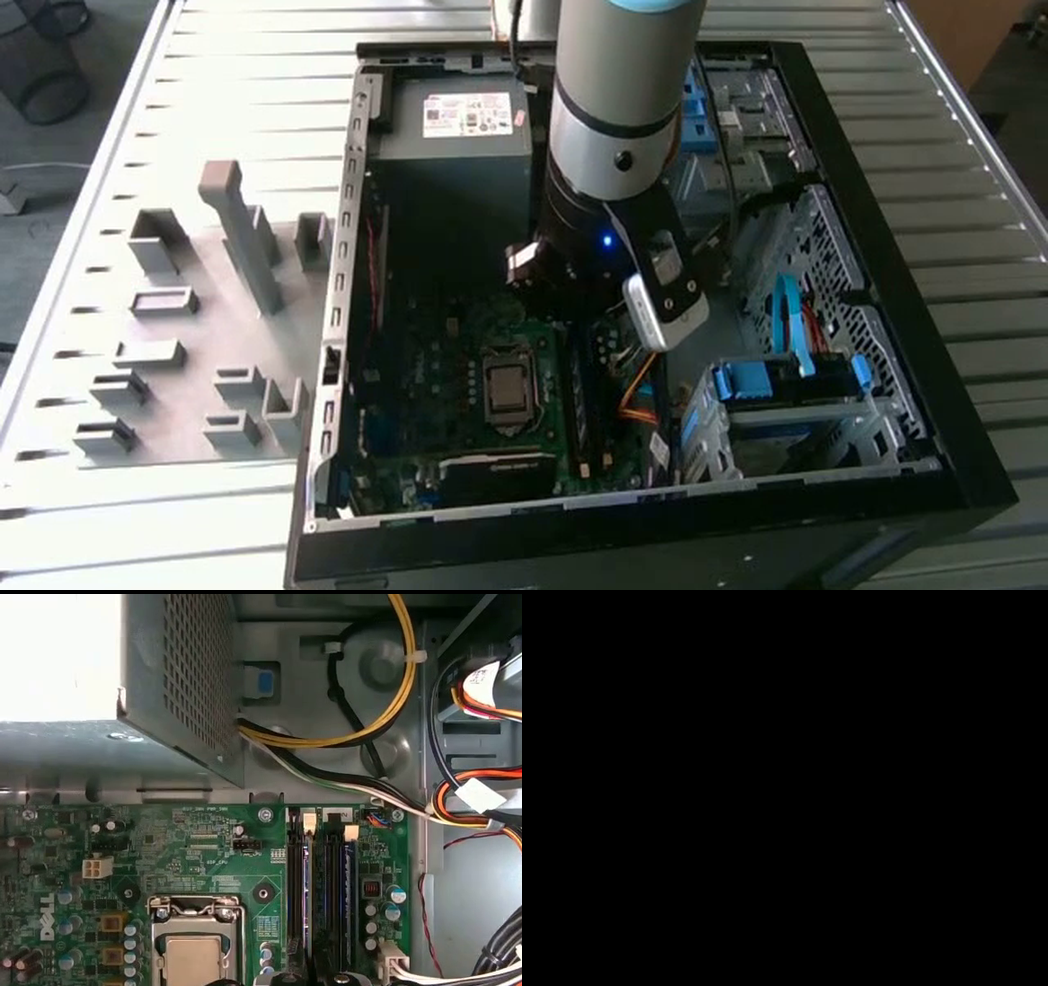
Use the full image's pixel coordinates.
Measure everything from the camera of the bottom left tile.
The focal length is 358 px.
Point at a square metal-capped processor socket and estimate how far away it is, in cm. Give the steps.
Pixel: (193, 962)
Endpoints: (165, 965), (220, 965)
Span in the image = 220 − 165 = 55 px
Actual span ≈ 3.0 cm
Depth = focal length × actual span / span in the image = 358 × 3.0 / 55 = 19.5 cm
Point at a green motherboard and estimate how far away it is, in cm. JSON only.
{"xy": [208, 855], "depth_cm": 19.8}
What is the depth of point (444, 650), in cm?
19.2
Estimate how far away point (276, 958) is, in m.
0.194
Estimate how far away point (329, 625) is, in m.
0.207
